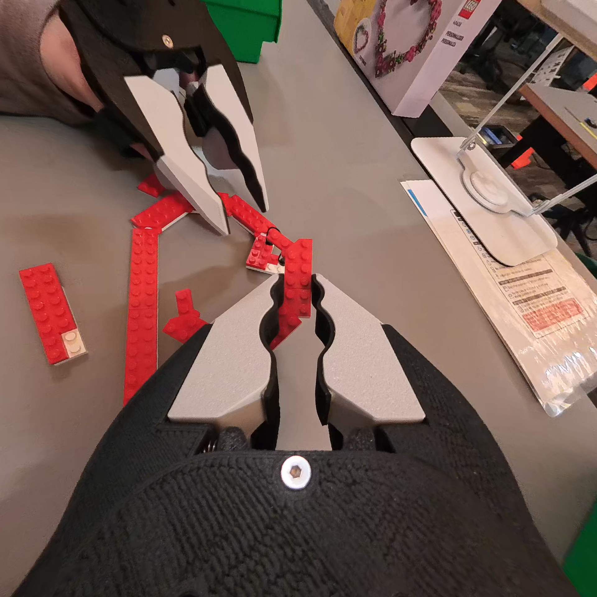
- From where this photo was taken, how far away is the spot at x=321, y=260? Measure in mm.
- Estimated at 233mm.
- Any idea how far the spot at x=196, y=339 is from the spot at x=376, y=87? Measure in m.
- Approximately 0.495m.
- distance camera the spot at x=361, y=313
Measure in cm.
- 10.1cm.
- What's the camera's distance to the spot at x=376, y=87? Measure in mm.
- I'd estimate 399mm.
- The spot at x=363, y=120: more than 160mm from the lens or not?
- Yes.
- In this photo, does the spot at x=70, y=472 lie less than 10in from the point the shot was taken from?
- Yes.
